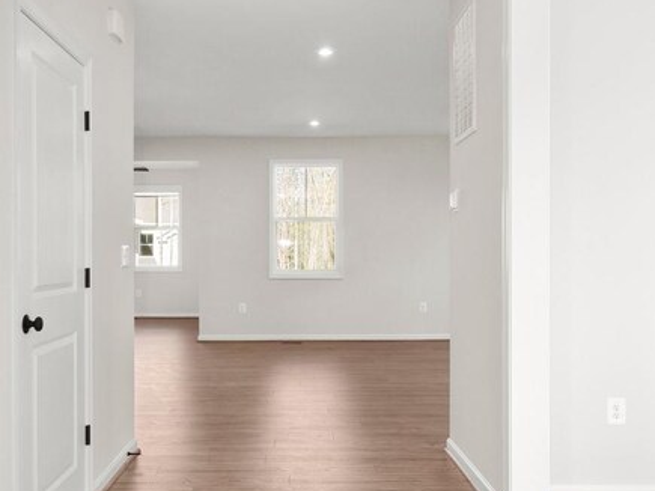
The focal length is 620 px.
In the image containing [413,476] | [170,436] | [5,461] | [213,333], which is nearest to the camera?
[5,461]

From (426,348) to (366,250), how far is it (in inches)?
62.4

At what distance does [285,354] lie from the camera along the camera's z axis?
282 inches

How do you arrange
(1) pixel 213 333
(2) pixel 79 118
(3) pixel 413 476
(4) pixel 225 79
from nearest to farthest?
(2) pixel 79 118 → (3) pixel 413 476 → (4) pixel 225 79 → (1) pixel 213 333

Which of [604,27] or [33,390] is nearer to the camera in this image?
[33,390]

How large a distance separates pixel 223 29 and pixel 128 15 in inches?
32.8

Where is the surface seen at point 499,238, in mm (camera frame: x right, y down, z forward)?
(752, -29, 2801)

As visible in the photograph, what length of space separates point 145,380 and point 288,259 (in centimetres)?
318

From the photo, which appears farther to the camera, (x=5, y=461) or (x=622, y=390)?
(x=622, y=390)

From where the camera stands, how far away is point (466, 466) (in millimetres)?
3295

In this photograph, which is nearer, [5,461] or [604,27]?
[5,461]

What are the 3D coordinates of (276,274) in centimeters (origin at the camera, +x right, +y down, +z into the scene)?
(-69, 40, 834)

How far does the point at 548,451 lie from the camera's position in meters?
2.69

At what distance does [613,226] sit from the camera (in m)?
3.01

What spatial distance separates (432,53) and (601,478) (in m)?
3.25

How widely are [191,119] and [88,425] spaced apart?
16.5ft

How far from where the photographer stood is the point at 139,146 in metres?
8.40

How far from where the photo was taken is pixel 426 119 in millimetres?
7455

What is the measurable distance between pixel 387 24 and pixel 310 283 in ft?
15.1

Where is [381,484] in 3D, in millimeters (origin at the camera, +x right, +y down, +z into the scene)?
(271, 1203, 3147)

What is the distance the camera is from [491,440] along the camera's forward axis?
2.92 meters

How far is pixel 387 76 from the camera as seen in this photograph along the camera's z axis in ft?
18.3

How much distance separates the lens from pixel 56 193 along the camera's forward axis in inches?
96.4
